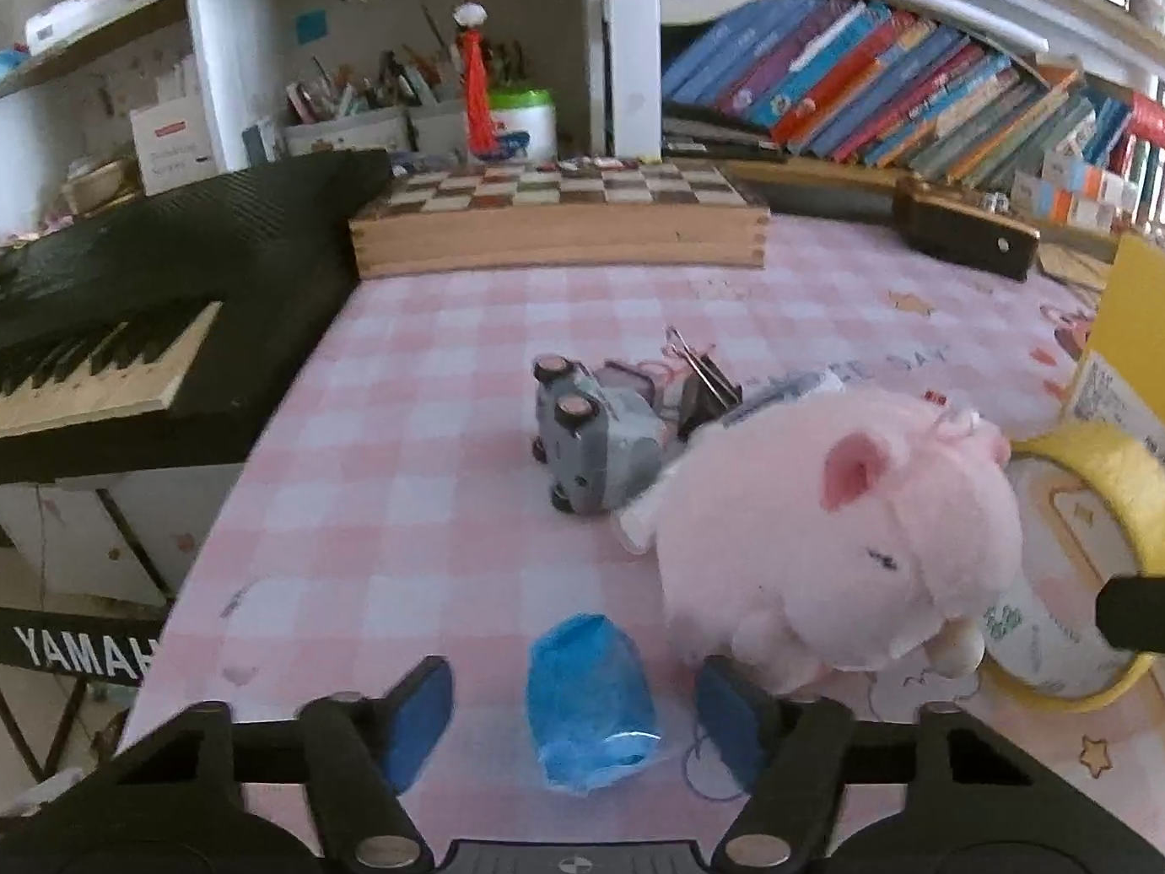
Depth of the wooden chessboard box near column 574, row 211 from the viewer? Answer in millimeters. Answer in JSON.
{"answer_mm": 378}

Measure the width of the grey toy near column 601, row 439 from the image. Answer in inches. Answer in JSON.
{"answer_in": 1.8}

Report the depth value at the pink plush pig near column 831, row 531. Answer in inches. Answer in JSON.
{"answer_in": 4.6}

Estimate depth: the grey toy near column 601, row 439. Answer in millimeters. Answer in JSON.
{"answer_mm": 208}

